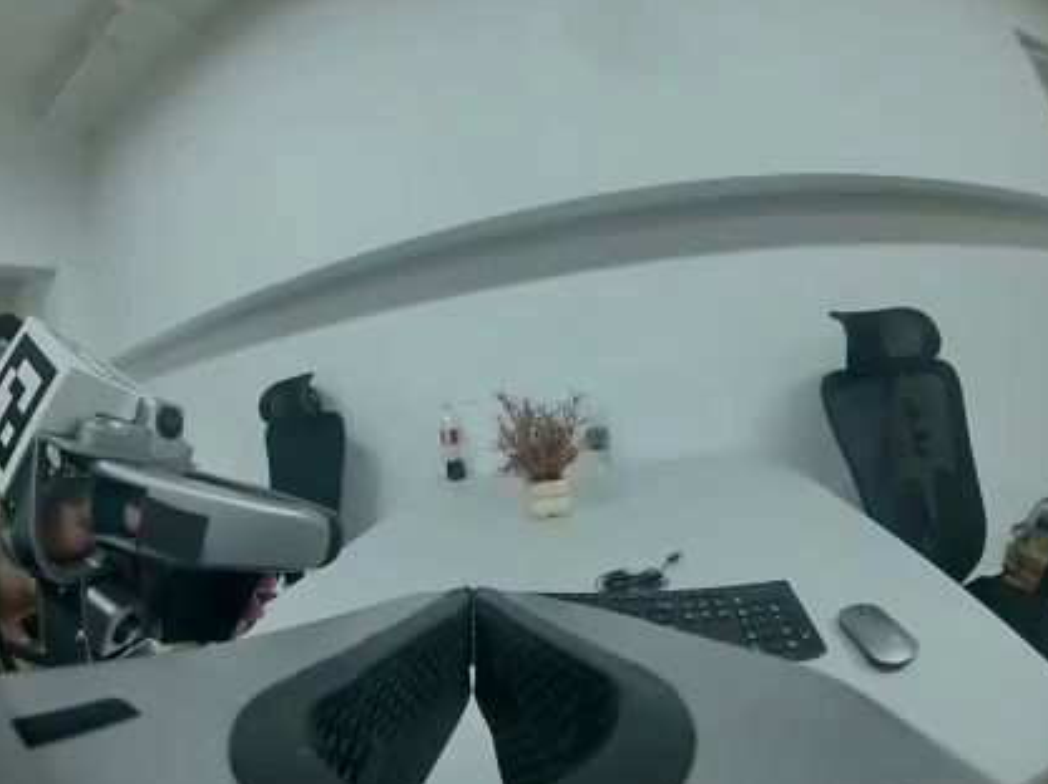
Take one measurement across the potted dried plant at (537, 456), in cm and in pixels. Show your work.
Actual size ~ 16.2 cm
Edges: (501, 456), (579, 456)
Apparent size = 579 - 501 = 78 px
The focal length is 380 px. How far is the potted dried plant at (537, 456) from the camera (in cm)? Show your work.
Depth = focal length * actual size / apparent size = 380 * 16.2 / 78 = 78.9 cm
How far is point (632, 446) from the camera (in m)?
1.056
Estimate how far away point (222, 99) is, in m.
1.181
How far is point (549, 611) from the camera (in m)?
0.097
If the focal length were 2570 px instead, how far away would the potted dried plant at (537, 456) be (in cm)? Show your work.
Depth = focal length * actual size / apparent size = 2570 * 16.2 / 78 = 533.8 cm
